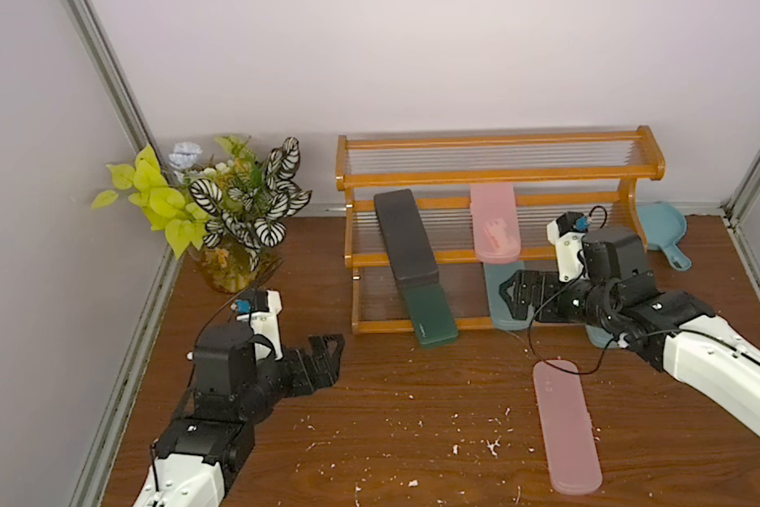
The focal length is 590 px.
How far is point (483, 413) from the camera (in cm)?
94.6
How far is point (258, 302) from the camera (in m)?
0.732
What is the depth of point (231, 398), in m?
0.625
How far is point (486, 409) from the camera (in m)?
0.955
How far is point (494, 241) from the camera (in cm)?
94.6
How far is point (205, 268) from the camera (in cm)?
107.0
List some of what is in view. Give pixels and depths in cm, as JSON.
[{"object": "black pencil case", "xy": [413, 260], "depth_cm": 94.2}, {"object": "dark green pencil case", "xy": [433, 319], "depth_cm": 103.0}, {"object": "potted plant in vase", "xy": [223, 211], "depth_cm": 88.0}]
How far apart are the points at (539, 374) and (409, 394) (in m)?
0.218
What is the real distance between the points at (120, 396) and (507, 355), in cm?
68.2
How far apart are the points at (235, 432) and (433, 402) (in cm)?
41.6
